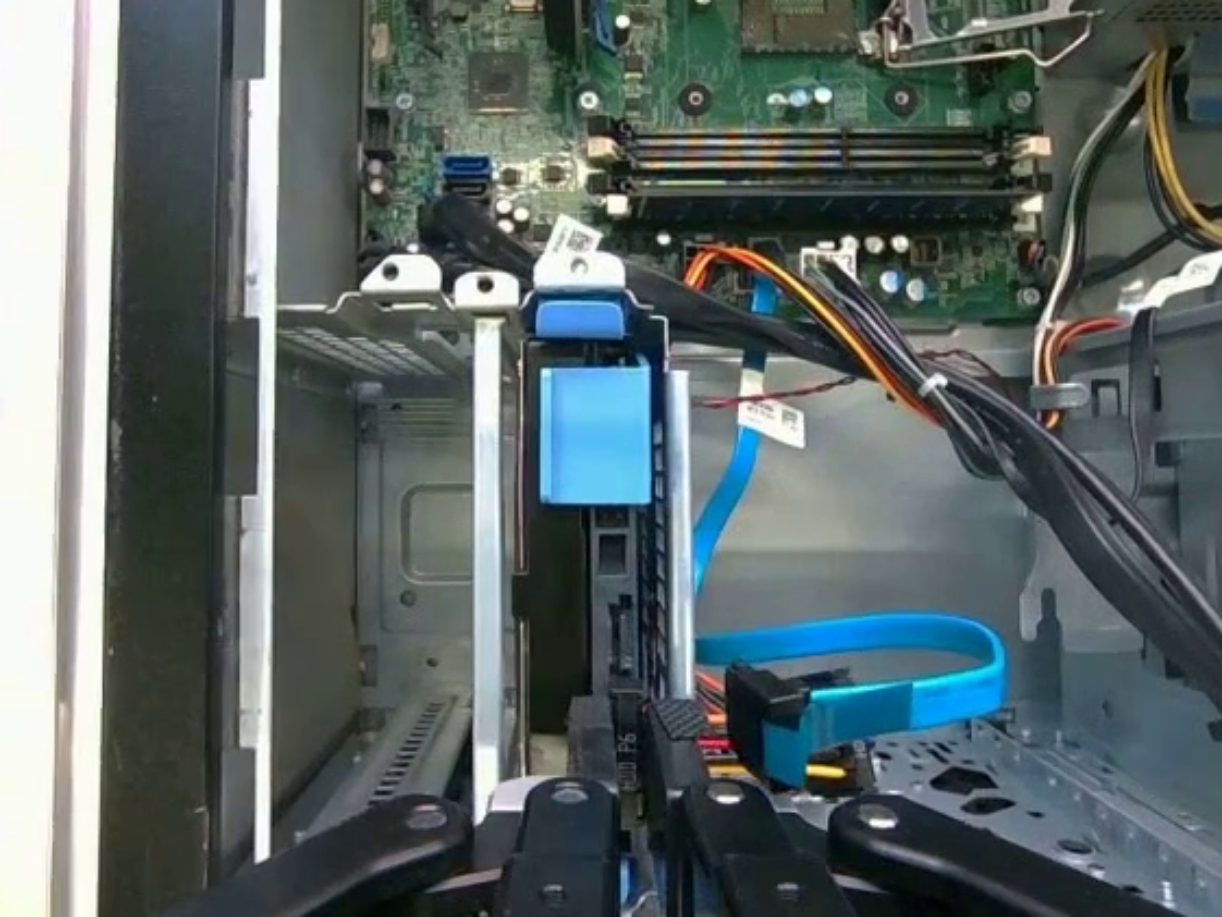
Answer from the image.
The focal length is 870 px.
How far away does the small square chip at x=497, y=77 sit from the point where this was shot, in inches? roughly 12.4 inches
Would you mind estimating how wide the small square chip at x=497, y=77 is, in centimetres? roughly 2.1 centimetres
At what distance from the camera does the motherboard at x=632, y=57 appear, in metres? roughly 0.314 metres
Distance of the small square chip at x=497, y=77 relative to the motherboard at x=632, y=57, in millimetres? roughly 50 millimetres
